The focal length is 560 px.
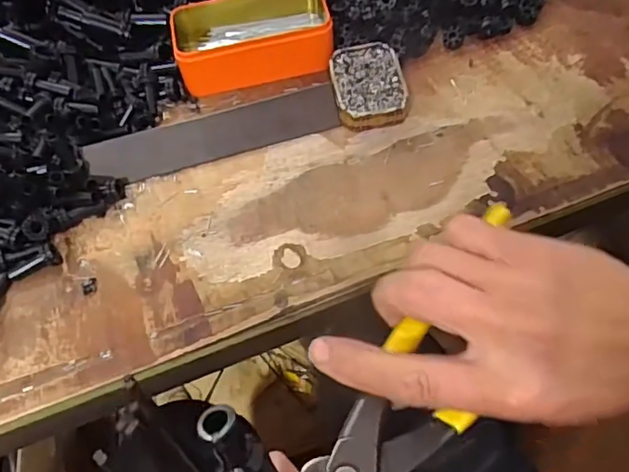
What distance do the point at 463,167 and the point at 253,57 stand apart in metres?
0.218

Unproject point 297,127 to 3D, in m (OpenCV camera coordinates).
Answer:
(-0.014, -0.094, 0.486)

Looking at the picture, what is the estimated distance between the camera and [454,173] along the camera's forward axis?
455 mm

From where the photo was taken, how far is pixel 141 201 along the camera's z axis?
0.463 meters

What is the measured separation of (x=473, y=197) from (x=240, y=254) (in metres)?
0.187

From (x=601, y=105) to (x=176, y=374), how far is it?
41.1cm

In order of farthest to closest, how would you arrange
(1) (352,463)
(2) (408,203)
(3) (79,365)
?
(2) (408,203), (3) (79,365), (1) (352,463)

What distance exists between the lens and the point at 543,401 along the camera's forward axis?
21.3 centimetres

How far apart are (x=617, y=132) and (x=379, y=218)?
210 millimetres

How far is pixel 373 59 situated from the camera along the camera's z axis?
19.96 inches

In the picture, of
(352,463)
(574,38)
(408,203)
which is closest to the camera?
(352,463)

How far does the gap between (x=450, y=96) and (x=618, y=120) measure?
0.138 meters

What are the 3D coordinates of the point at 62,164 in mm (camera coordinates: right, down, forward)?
(-202, -57, 452)

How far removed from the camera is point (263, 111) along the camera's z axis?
0.482 m

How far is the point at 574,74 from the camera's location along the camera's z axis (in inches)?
19.64

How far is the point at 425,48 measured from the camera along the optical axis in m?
0.528

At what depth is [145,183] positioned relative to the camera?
18.56 inches

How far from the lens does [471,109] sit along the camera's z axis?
491mm

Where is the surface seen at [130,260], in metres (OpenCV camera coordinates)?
(-0.142, 0.019, 0.433)

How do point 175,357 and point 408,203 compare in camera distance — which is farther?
point 408,203

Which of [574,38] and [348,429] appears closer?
[348,429]

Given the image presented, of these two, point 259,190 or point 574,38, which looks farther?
point 574,38

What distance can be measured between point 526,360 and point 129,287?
0.302m
